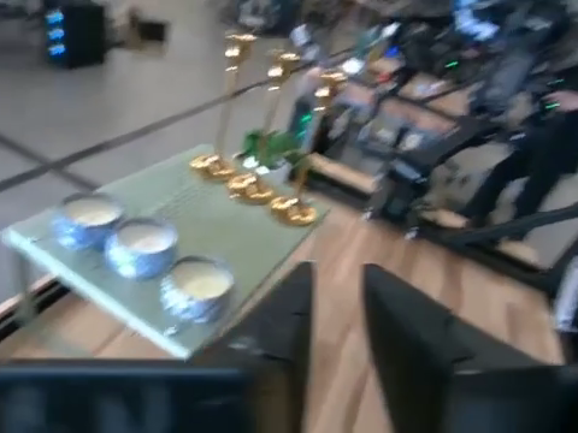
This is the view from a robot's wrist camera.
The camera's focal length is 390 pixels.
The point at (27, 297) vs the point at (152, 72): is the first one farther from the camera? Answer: no
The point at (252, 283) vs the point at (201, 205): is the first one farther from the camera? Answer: no
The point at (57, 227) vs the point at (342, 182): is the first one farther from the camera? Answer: no
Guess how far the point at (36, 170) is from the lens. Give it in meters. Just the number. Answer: 2.066
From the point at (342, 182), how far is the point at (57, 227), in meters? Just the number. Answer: 0.684
